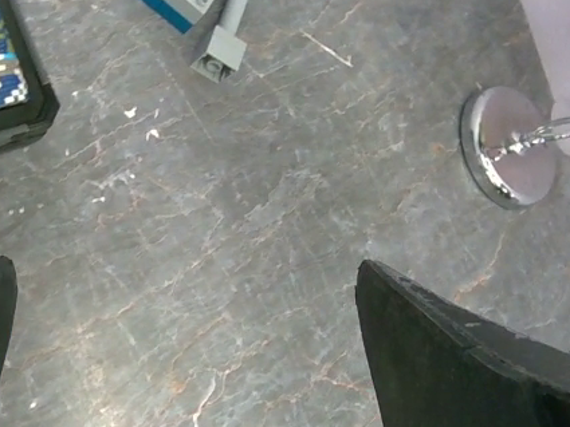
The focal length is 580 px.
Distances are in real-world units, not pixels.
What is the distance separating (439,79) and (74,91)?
42.6 cm

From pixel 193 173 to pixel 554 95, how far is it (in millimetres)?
572

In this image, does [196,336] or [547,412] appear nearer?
[547,412]

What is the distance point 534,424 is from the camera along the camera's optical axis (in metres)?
0.08

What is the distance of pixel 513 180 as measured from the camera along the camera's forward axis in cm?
69.8

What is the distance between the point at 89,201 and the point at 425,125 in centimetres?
39.0

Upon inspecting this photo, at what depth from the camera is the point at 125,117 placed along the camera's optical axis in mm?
444

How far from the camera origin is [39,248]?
38.7 cm

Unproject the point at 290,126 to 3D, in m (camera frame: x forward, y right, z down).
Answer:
(0.542, 0.003, -0.081)

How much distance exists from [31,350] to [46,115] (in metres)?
0.16

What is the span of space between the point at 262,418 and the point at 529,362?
0.41 m

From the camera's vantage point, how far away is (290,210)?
20.64 inches

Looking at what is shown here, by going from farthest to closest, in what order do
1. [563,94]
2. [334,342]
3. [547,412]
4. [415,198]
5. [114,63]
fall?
[563,94] → [415,198] → [334,342] → [114,63] → [547,412]

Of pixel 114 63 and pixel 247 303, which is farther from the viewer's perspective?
pixel 247 303

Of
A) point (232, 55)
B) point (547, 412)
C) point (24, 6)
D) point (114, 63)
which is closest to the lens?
point (547, 412)

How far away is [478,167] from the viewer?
2.233ft

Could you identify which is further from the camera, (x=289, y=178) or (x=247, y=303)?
(x=289, y=178)

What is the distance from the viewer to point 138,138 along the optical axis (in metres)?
0.45

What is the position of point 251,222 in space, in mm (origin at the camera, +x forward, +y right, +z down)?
(497, -31, 8)

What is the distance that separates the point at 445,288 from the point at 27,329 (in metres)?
0.42

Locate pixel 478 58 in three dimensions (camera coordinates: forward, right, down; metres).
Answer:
(0.736, 0.228, -0.188)

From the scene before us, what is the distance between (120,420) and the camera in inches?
15.77

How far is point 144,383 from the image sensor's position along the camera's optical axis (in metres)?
0.42
